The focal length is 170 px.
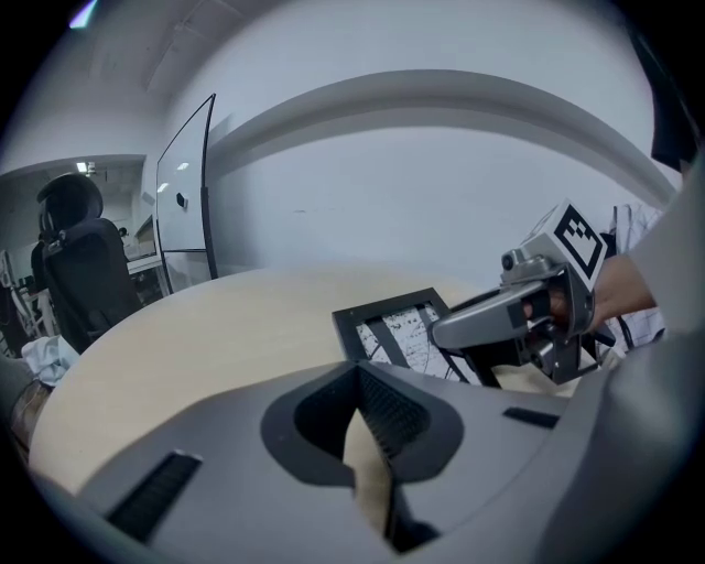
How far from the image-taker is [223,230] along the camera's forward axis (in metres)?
1.026

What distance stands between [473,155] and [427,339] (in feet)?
2.374

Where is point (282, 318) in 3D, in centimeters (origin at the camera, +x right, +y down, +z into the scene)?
(-12.9, 7.1, 29.4)

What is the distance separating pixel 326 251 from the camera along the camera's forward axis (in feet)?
2.566

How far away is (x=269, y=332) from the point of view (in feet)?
0.832

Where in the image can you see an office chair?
[76, 270]

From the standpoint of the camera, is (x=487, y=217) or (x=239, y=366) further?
(x=487, y=217)

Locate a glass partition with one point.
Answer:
(185,193)

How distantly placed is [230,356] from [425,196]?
0.726 meters

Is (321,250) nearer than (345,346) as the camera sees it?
No

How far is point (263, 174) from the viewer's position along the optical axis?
773 millimetres

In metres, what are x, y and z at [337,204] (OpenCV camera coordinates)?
(-0.060, -0.341, 0.694)

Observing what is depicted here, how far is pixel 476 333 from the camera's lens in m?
0.102

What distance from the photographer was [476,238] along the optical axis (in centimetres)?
53.4

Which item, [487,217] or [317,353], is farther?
[487,217]

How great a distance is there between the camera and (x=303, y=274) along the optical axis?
563mm

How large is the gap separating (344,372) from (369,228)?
2.142 feet

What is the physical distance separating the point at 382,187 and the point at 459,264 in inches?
17.08

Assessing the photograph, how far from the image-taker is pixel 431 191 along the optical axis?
548 millimetres
